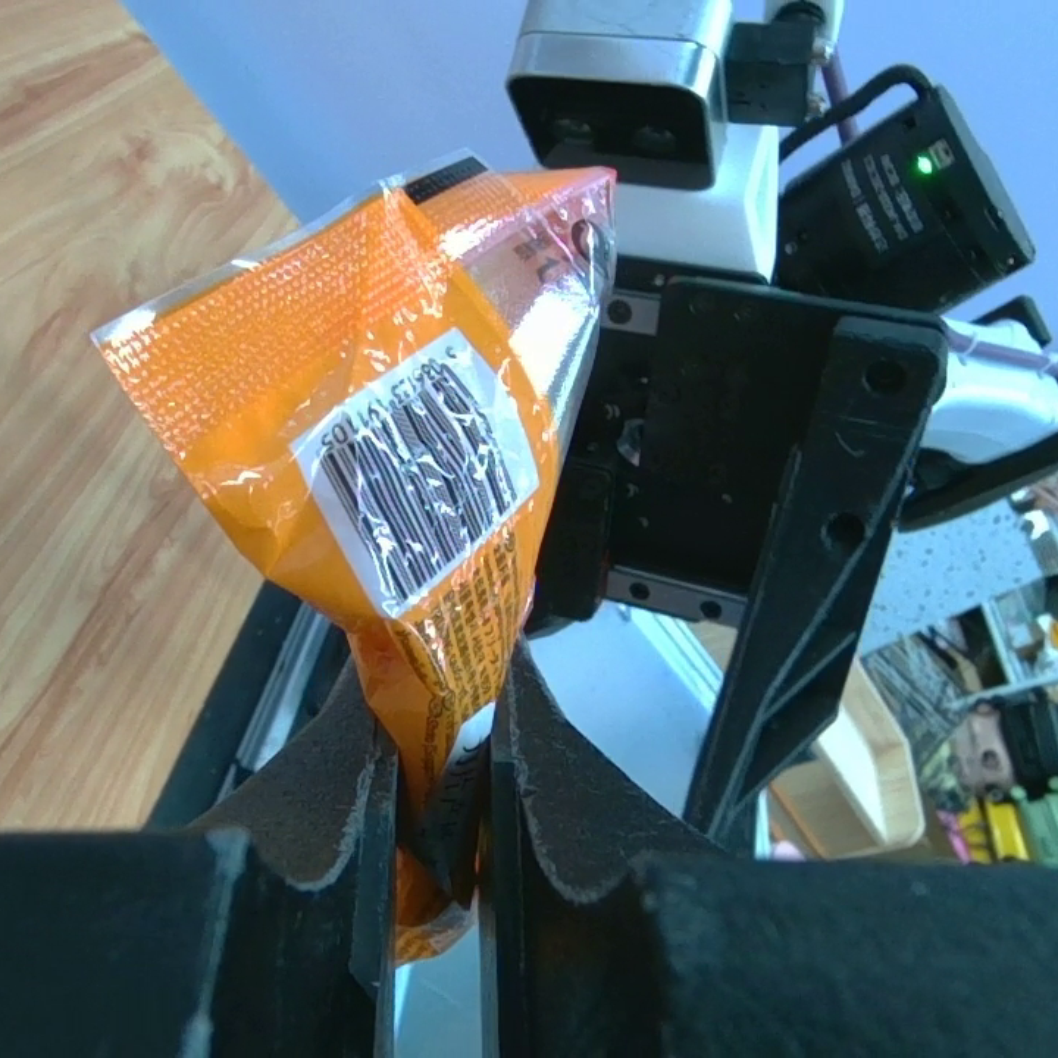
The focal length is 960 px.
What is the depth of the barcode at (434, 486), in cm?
9.5
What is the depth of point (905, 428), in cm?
19.0
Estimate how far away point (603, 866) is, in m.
0.07
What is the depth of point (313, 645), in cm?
52.5
